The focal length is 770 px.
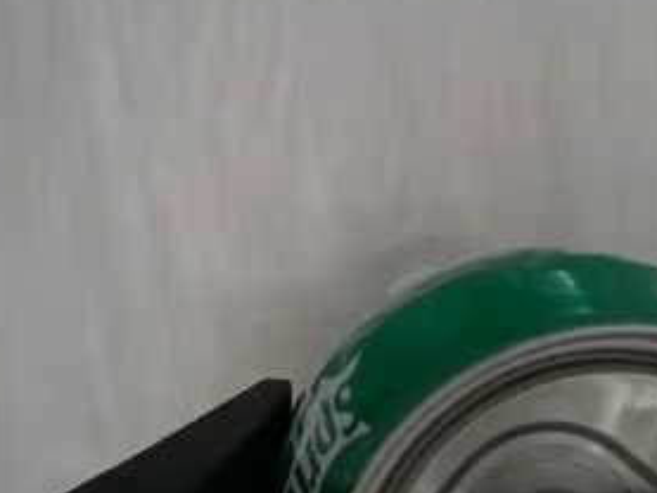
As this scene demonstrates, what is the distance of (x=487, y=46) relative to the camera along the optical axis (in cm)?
19.4

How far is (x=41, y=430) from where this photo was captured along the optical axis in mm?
201

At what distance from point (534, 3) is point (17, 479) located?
17.8 cm

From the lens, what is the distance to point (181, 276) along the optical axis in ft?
0.653

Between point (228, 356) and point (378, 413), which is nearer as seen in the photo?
point (378, 413)

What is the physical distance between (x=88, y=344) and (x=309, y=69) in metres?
0.088

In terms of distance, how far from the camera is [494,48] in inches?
7.61

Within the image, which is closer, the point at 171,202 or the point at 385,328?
the point at 385,328

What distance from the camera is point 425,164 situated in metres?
0.194

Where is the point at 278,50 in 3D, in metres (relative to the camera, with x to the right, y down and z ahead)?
(-0.012, -0.049, 0.198)

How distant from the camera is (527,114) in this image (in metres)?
0.193

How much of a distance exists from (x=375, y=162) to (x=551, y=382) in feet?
0.427

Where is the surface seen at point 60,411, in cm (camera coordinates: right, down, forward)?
(-6.7, 4.2, 20.1)

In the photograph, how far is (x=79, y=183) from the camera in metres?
0.201

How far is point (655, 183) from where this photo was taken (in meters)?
0.190

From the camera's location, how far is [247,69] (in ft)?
0.650

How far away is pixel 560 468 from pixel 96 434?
0.154 meters

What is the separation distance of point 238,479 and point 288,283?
114 millimetres

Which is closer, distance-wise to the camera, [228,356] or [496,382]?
[496,382]

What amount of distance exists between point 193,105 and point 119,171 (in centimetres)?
2.5

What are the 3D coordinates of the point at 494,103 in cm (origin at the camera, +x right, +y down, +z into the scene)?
(4.2, -3.6, 19.3)
